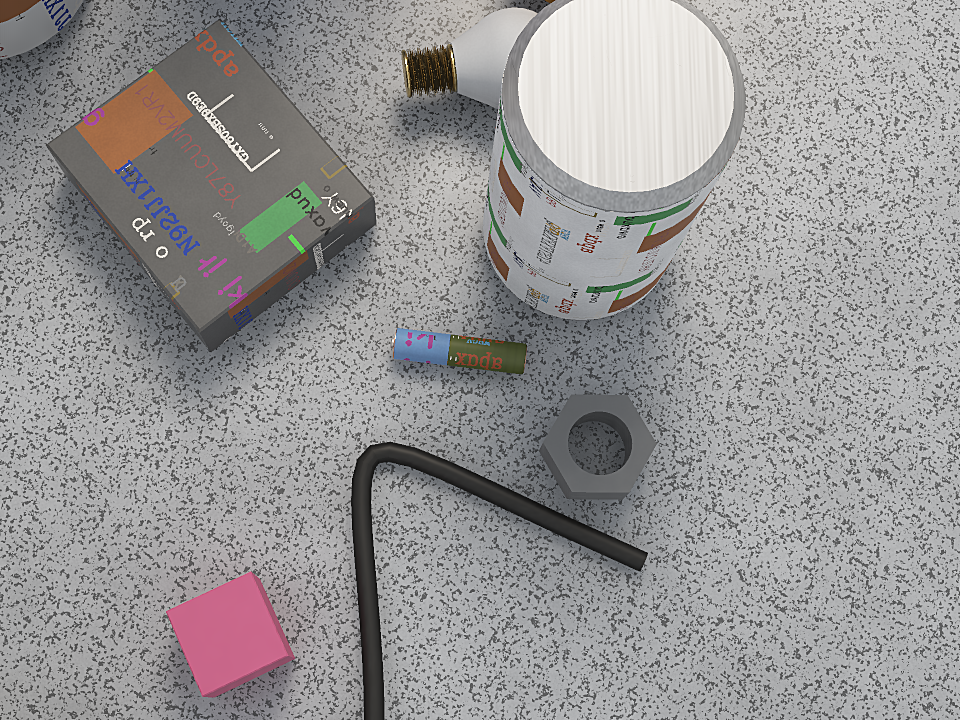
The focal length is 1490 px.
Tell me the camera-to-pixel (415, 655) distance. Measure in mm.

481

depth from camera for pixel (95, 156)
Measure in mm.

485

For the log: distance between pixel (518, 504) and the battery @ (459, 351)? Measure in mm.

54

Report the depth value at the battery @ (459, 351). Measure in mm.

494

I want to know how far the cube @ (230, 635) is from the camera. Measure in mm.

453

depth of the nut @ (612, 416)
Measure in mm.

487

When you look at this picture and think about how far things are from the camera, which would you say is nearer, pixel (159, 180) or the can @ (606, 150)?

can @ (606, 150)

